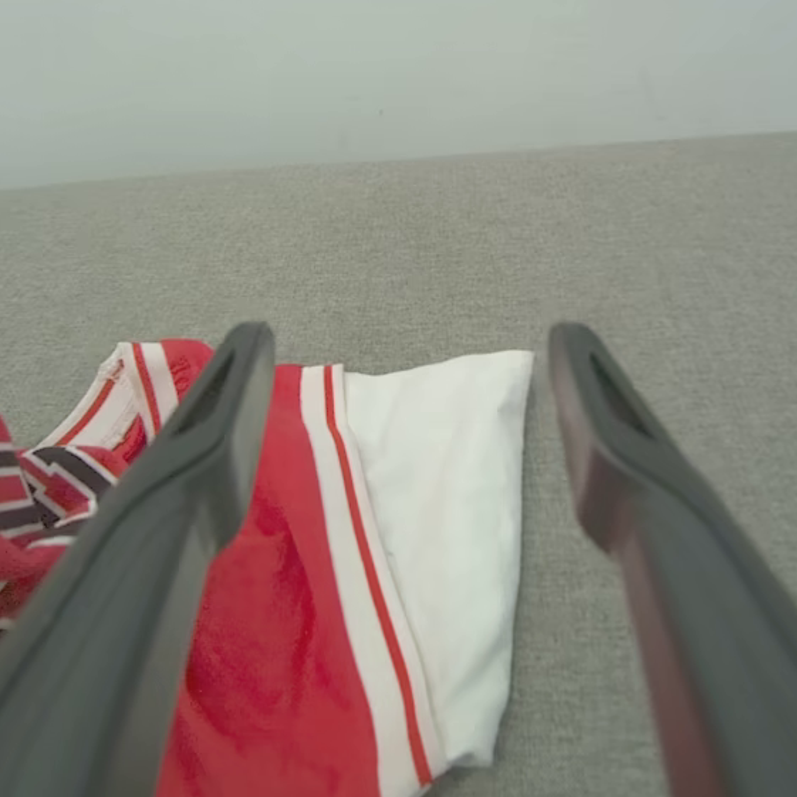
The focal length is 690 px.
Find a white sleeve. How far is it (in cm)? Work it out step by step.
Position in the image: (435, 414)
Opposite edges: (438, 364), (438, 732)
Size in pixels = 732 - 364 = 368 px
Real size ≈ 12.7 cm
Distance = focal length * real size / size in pixels = 690 * 12.7 / 368 = 23.8 cm
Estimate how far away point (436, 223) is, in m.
0.39
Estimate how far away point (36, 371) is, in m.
0.32
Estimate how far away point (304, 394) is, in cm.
28.2
